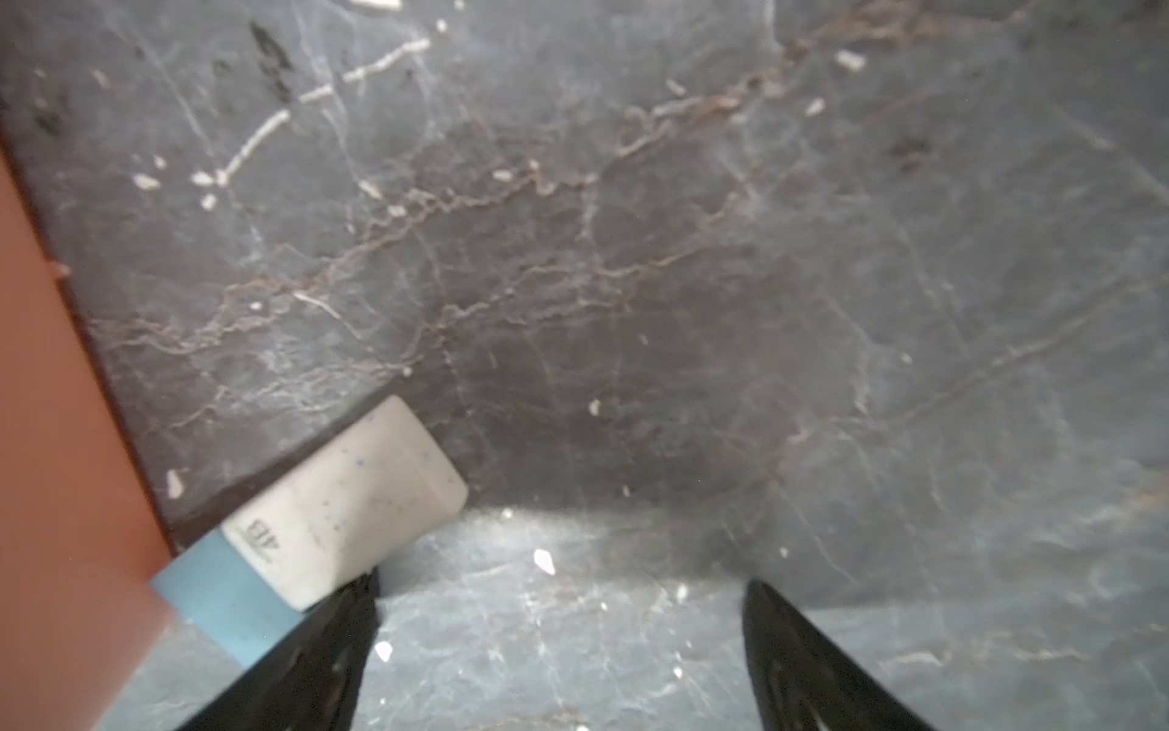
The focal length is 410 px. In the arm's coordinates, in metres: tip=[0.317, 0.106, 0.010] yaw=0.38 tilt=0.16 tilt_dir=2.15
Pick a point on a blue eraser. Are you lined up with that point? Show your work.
Blue eraser: at (222, 600)
Spot straight below the gripper: (567, 587)
Offset right in the image ~ -0.078 m
Offset up in the image ~ 0.001 m
Image right, in the arm's axes = (cos(yaw), sin(yaw)) = (cos(0.38), sin(0.38)) = (0.929, 0.371)
Image up, in the arm's axes = (-sin(yaw), cos(yaw)) = (-0.371, 0.929)
Move = offset right * image right + offset up * image up = -0.078 * (0.929, 0.371) + 0.001 * (-0.371, 0.929) = (-0.073, -0.028) m
Goal = tip + move = (0.317, 0.106) + (-0.073, -0.028) = (0.244, 0.078) m
Distance to move = sqrt((-0.073)**2 + (-0.028)**2) = 0.078 m
Lined up (within 0.02 m)? 0.078 >= 0.02, so no
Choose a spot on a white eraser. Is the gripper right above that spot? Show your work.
White eraser: at (354, 501)
Spot straight below the gripper: (567, 587)
Offset right in the image ~ -0.047 m
Offset up in the image ~ 0.022 m
Image right, in the arm's axes = (cos(yaw), sin(yaw)) = (cos(0.38), sin(0.38)) = (0.929, 0.371)
Image up, in the arm's axes = (-sin(yaw), cos(yaw)) = (-0.371, 0.929)
Move = offset right * image right + offset up * image up = -0.047 * (0.929, 0.371) + 0.022 * (-0.371, 0.929) = (-0.052, 0.003) m
Goal = tip + move = (0.317, 0.106) + (-0.052, 0.003) = (0.265, 0.109) m
Distance to move = sqrt((-0.052)**2 + 0.003**2) = 0.052 m
Lined up (within 0.02 m)? 0.052 >= 0.02, so no
